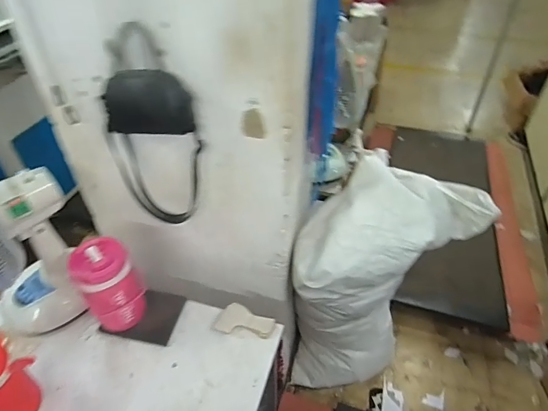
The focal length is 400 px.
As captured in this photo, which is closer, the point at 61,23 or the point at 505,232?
the point at 61,23

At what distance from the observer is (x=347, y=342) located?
156.7 centimetres

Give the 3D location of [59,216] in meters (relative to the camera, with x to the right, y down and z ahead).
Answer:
(-1.236, 0.061, 2.308)

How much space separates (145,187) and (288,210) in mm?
395

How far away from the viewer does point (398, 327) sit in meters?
1.90

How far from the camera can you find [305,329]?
1.77 metres

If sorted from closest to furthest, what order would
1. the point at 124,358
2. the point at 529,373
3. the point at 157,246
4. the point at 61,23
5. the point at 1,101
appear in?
the point at 61,23 < the point at 124,358 < the point at 157,246 < the point at 529,373 < the point at 1,101

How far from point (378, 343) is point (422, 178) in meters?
0.83

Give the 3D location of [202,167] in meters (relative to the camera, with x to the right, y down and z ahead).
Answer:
(-0.180, -0.095, 1.016)

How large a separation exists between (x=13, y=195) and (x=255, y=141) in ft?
1.92

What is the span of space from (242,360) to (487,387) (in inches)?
49.90

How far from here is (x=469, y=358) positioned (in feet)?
5.91

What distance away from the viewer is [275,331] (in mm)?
1102

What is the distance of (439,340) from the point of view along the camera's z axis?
6.087ft

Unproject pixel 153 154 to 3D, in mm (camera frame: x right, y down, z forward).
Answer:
(-315, -133, 1048)

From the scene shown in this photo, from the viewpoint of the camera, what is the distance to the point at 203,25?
79.6 centimetres

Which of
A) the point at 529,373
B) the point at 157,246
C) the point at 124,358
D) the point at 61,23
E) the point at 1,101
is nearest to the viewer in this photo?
the point at 61,23

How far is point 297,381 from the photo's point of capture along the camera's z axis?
5.686 ft

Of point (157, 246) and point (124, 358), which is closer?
point (124, 358)

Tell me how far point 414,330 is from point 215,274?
1.11 m

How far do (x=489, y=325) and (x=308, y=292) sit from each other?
111.5 centimetres

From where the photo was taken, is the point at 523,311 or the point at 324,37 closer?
the point at 324,37

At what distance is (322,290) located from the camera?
1.13 m
